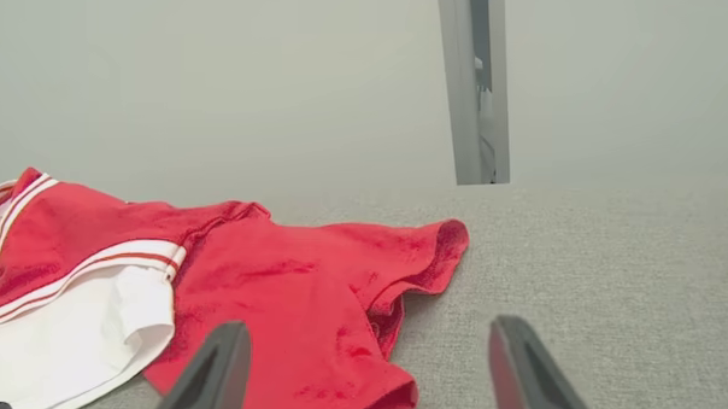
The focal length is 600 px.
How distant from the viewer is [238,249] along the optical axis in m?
0.325

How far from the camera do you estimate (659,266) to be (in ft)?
1.042

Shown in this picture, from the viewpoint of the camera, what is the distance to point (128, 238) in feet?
1.167

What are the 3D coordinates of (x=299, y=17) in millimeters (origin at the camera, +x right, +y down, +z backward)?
(-77, -223, -752)

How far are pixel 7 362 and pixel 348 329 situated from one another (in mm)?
204

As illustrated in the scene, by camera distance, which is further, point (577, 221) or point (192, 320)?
point (577, 221)

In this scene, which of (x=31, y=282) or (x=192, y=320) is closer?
(x=192, y=320)

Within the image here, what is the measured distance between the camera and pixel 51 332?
12.92 inches

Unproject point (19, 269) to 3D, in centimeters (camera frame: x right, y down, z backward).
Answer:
(-22.3, 4.2, -38.1)

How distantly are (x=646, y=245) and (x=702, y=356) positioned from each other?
10.3 cm

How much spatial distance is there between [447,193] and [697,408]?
0.269m

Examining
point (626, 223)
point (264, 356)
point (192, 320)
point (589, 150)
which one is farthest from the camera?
point (589, 150)

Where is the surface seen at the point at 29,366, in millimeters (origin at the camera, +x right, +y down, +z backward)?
(-181, 87, -312)

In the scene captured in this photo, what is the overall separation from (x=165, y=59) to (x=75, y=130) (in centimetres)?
20.2

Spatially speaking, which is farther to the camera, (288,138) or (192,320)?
(288,138)

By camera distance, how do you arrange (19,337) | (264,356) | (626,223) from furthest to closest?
(626,223)
(19,337)
(264,356)

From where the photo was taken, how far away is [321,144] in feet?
2.668

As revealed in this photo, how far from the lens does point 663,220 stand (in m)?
0.368

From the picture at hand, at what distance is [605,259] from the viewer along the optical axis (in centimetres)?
33.1

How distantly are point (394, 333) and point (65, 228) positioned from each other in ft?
0.807

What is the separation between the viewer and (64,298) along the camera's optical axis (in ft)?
1.135

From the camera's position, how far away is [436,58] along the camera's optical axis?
73.4 centimetres

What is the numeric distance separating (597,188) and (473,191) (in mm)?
88
